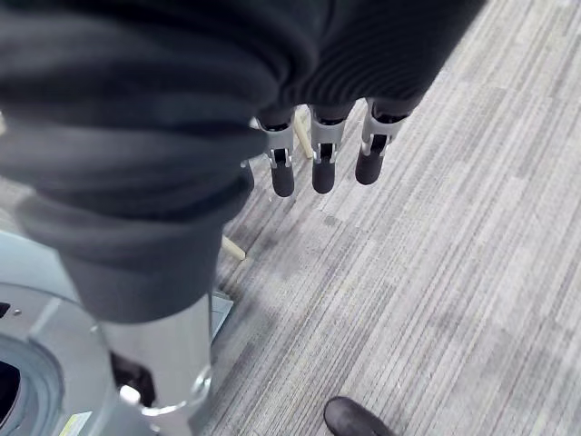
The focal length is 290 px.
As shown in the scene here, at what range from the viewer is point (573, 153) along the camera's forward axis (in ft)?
1.965

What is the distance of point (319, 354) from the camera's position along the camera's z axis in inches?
23.88

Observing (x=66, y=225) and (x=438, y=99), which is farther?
(x=438, y=99)

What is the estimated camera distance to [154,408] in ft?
0.248

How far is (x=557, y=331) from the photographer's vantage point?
49.9cm

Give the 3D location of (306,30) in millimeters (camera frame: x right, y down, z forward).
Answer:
(5, -36, 52)

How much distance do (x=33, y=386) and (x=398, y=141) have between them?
86.2 cm

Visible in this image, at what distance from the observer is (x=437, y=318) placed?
565 millimetres

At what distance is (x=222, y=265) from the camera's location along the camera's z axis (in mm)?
764

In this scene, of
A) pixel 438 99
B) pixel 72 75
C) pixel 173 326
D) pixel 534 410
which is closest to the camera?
pixel 72 75

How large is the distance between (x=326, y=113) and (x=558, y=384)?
65.2cm

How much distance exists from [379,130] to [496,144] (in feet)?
2.341

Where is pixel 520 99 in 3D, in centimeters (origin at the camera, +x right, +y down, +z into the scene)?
(58.2, -31.6, 68.1)

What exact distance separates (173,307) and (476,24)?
44.23 inches

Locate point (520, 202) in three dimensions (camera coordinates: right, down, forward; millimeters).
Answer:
(508, -62, 598)

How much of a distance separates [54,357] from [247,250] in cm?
44.9

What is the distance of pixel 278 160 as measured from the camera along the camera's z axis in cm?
16.8

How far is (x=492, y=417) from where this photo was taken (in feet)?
1.589

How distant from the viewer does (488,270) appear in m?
0.569

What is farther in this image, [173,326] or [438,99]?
[438,99]

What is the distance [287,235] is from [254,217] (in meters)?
0.116

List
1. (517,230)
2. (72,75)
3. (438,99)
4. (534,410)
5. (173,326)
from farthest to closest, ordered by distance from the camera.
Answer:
(438,99) > (517,230) > (534,410) > (173,326) > (72,75)

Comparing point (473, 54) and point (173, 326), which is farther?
point (473, 54)
